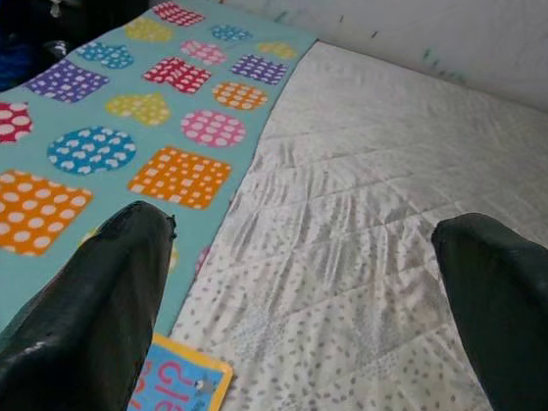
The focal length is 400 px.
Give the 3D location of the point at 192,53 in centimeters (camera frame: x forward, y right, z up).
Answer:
(102.1, -20.8, 38.6)

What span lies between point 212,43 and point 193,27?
101 millimetres

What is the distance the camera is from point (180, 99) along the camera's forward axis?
2.784 feet

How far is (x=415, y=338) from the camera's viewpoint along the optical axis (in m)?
0.52

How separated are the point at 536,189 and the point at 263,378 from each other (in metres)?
0.79

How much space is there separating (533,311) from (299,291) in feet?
1.58

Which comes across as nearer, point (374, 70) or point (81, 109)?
point (81, 109)

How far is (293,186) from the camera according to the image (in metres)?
0.71

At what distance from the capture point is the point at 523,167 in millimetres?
969

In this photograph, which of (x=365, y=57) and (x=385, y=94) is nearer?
(x=385, y=94)

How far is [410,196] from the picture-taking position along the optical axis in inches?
30.14

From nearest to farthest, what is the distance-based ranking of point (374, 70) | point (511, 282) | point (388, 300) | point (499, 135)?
1. point (511, 282)
2. point (388, 300)
3. point (499, 135)
4. point (374, 70)

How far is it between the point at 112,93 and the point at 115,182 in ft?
0.93

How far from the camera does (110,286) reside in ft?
0.21

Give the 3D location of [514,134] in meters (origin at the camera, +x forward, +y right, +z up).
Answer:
(1.108, 0.661, 0.194)

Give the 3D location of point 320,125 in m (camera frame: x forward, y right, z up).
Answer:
(0.903, 0.102, 0.180)

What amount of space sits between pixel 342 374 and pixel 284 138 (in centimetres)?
49.7

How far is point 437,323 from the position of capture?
54.8cm

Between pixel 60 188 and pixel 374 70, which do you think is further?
pixel 374 70

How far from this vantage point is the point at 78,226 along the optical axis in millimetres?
543

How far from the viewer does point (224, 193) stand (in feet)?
2.16

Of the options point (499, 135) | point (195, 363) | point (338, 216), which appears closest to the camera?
point (195, 363)

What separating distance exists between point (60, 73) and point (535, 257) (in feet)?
3.10
